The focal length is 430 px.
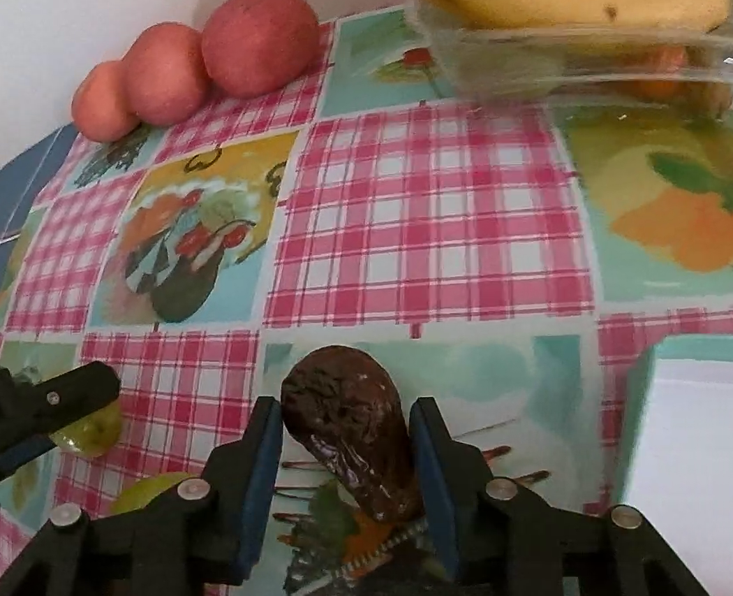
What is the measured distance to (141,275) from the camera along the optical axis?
0.205 metres

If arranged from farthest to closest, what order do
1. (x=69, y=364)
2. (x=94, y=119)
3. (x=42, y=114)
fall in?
(x=42, y=114) → (x=94, y=119) → (x=69, y=364)

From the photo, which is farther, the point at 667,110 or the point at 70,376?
the point at 667,110

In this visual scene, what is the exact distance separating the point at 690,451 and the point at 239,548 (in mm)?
128

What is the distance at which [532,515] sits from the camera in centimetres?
6.7

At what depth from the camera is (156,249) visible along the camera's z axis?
8.26 inches

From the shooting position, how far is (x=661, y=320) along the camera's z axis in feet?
0.388

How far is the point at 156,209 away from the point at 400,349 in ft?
0.566

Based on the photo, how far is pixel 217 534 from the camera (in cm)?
6.5

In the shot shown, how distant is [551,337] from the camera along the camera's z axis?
131mm

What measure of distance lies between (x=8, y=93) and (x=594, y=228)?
0.604 m

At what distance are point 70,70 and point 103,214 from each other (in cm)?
24.2

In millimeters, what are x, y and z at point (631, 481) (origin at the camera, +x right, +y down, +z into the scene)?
(63, 43, 80)

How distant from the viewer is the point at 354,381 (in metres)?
0.115

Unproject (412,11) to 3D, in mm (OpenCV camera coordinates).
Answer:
(21, -122, 153)

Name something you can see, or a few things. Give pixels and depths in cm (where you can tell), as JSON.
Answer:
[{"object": "white box", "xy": [728, 483]}, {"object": "wrinkled dark brown fruit", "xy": [351, 434], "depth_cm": 10.7}, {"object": "clear plastic tray", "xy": [588, 64]}]

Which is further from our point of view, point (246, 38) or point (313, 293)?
point (246, 38)

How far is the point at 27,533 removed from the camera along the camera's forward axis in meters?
0.158
